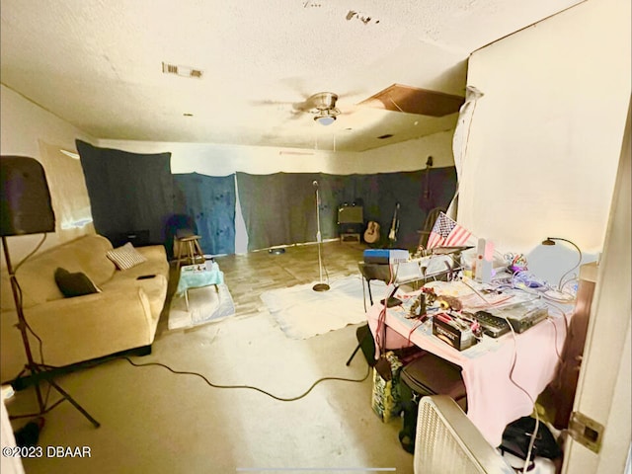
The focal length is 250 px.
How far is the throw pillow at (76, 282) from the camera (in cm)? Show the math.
Edge pixels: (54, 271), (100, 291)
True span ≈ 32.2 cm
Apparent span = √((100 − 54)² + (291 − 271)²) = 50 px
Depth = focal length × true span ÷ apparent span = 250 × 32.2 ÷ 50 = 161.0 cm
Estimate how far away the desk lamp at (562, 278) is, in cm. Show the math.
Edge pixels: (543, 240), (561, 291)
True span ≈ 26.1 cm
Apparent span = √((561 − 543)² + (291 − 240)²) = 54 px
Depth = focal length × true span ÷ apparent span = 250 × 26.1 ÷ 54 = 120.8 cm
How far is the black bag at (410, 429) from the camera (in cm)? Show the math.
Edge pixels: (416, 398), (410, 454)
True span ≈ 26.8 cm
Apparent span = √((416 − 410)² + (454 − 398)²) = 56 px
Depth = focal length × true span ÷ apparent span = 250 × 26.8 ÷ 56 = 119.6 cm
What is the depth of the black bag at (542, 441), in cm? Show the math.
Edge pixels: (499, 446), (560, 446)
True span ≈ 24.1 cm
Apparent span = 560 − 499 = 61 px
Depth = focal length × true span ÷ apparent span = 250 × 24.1 ÷ 61 = 98.8 cm
